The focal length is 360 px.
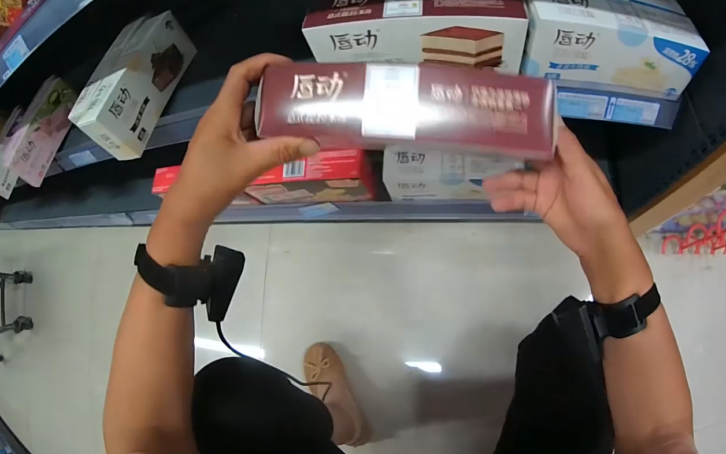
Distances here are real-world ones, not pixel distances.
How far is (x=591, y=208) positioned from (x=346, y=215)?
50.1 cm

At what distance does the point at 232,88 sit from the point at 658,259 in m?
0.96

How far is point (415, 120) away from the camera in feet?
0.81

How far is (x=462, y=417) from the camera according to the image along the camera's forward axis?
690 millimetres

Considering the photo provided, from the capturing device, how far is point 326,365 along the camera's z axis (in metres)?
0.72

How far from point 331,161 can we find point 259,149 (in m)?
0.31

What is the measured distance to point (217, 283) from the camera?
304 mm

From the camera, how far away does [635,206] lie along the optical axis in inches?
21.57

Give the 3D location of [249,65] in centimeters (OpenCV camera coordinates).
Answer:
(-9.2, -12.9, 25.5)

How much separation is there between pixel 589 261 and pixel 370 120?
9.09 inches

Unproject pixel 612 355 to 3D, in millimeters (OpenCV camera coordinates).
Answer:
(246, 127, 272)

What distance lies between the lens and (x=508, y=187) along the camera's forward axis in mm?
322

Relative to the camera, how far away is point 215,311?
1.047ft

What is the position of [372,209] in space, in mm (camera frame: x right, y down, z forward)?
(19, -35, 689)

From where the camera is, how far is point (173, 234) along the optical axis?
25.7cm

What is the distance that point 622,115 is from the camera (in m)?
0.36
